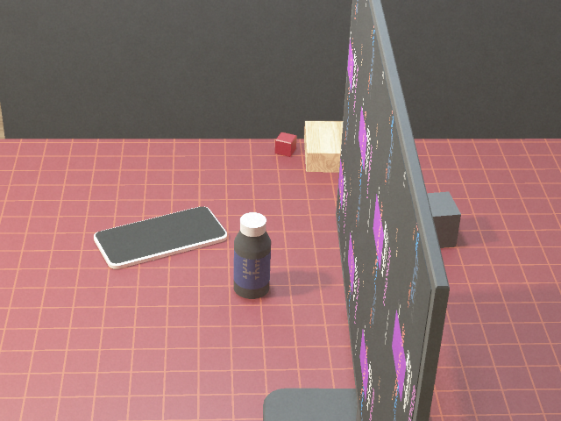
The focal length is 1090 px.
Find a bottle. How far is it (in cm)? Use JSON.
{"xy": [252, 257], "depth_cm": 126.4}
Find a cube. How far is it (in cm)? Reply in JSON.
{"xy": [286, 144], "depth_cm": 155.0}
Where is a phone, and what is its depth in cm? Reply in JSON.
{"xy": [159, 237], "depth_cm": 138.0}
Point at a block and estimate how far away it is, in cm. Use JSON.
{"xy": [323, 146], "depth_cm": 152.9}
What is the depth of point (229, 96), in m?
1.90
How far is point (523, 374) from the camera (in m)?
1.21
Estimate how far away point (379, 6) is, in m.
0.91
